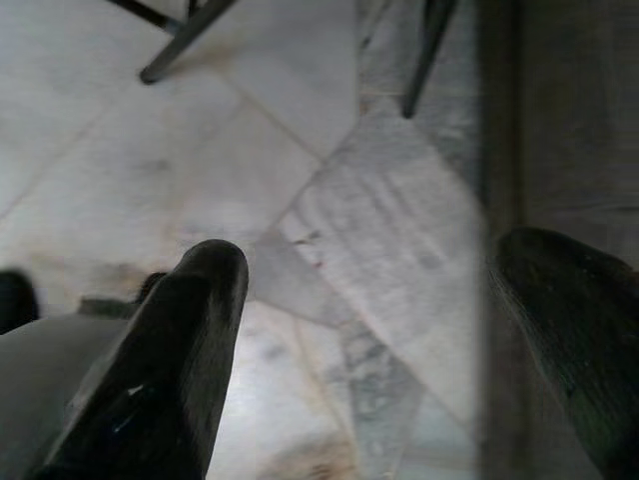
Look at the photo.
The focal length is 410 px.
1. Find the tiled floor and give the pixel.
(301, 150)
2. what is distance between the spot at (187, 320) and the spot at (403, 206)
Give it in centimeters. Digits only.
63.2
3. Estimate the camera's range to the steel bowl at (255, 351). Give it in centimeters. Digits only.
not in the image
